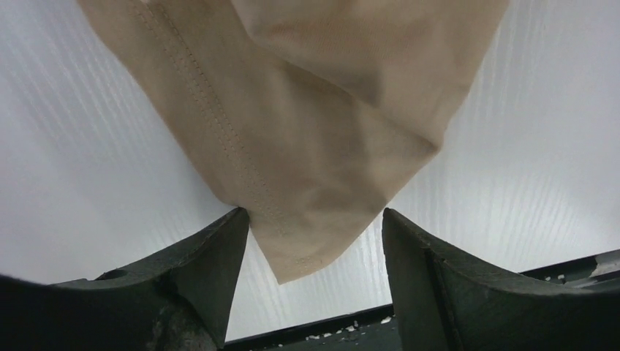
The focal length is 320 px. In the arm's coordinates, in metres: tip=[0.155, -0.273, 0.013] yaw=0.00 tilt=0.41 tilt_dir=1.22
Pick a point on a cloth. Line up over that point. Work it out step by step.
Cloth: pixel (306, 91)
Spot straight below the gripper: (311, 209)
Gap right in the image ≈ -0.002 m
Gap up in the image ≈ 0.057 m
Image right, in the arm's axes = (cos(yaw), sin(yaw)) = (cos(0.00), sin(0.00)) = (1.000, 0.000)
Image up, in the arm's axes = (-sin(yaw), cos(yaw)) = (0.000, 1.000)
Move = gap right * image right + gap up * image up = -0.002 * (1.000, 0.000) + 0.057 * (0.000, 1.000) = (-0.002, 0.057) m
Target = tip + move = (0.155, -0.273) + (-0.002, 0.057) = (0.153, -0.216) m
Distance to move = sqrt((-0.002)^2 + 0.057^2) = 0.057 m
Lined up before moving (within 0.02 m)? 0.057 >= 0.02, so no
